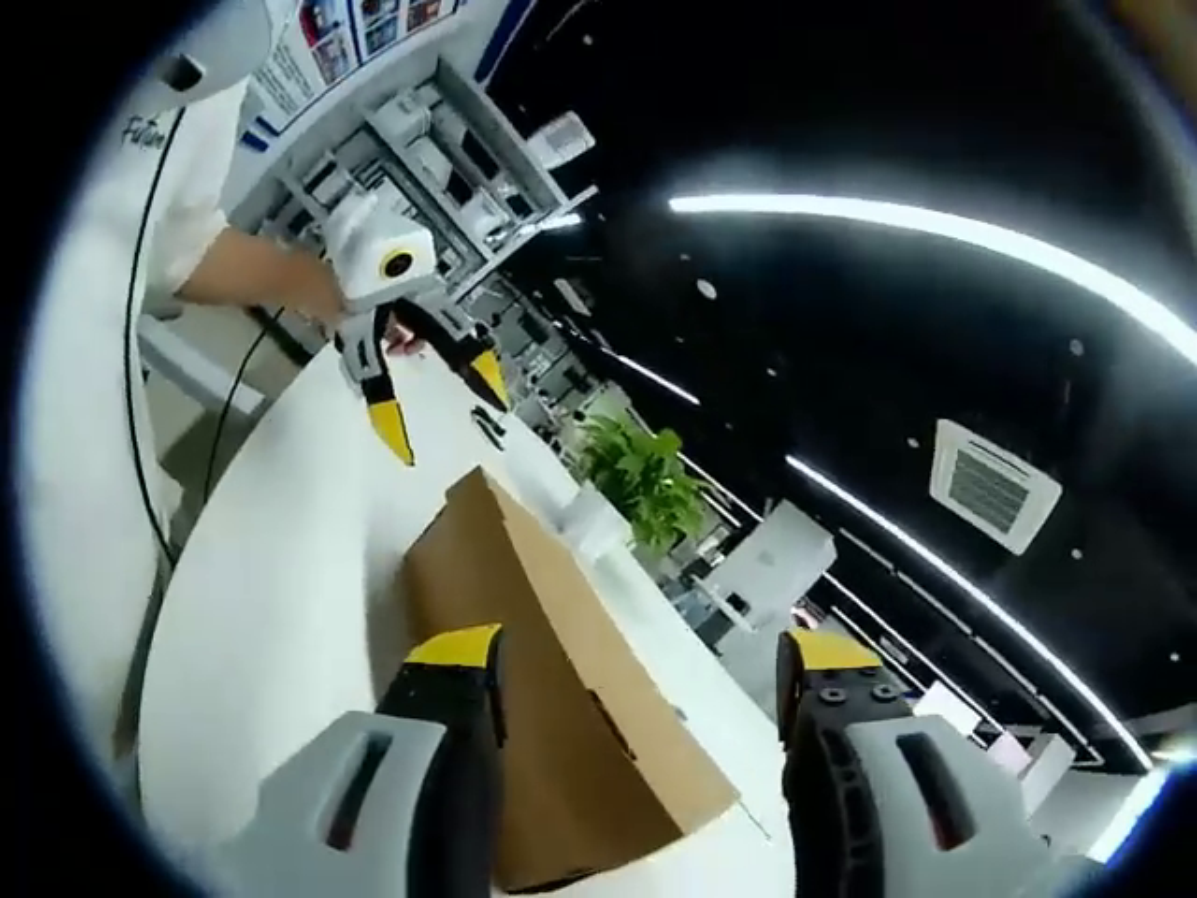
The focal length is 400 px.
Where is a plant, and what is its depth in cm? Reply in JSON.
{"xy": [633, 466], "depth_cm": 80.1}
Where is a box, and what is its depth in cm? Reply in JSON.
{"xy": [608, 781], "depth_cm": 12.5}
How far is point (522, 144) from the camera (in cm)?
160.4
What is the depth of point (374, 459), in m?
0.373
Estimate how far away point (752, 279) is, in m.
2.768
